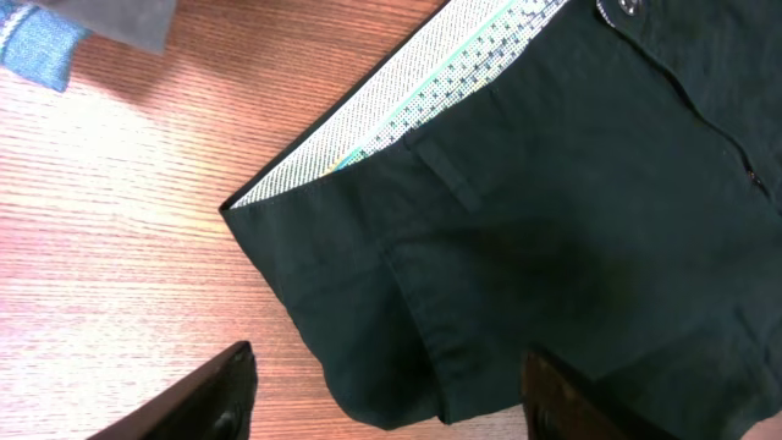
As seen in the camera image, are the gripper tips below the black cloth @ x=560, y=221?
yes

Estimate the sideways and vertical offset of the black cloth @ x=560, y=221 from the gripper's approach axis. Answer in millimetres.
right: 99 millimetres; down: 30 millimetres

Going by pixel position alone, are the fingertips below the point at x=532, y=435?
no

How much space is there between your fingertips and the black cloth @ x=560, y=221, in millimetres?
172 millimetres

